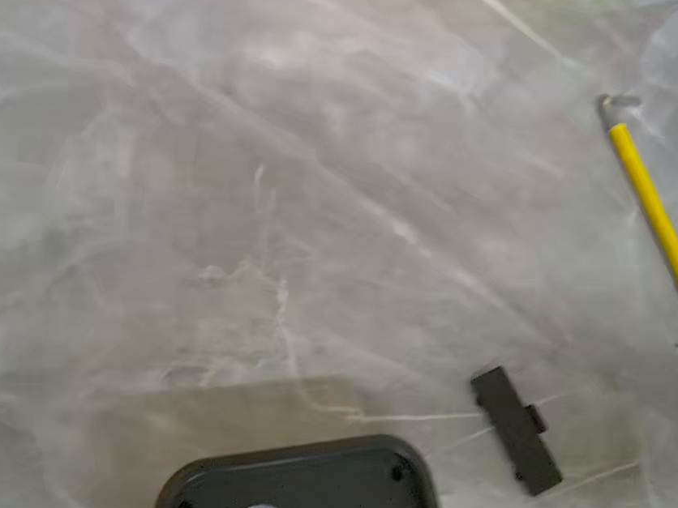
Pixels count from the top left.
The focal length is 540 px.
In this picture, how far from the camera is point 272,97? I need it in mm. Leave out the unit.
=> 304
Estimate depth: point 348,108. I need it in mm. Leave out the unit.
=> 320
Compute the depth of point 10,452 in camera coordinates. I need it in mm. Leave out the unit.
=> 187
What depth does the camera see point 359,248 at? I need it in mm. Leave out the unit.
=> 279
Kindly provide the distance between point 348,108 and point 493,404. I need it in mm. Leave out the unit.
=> 170
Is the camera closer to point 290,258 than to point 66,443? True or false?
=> False.
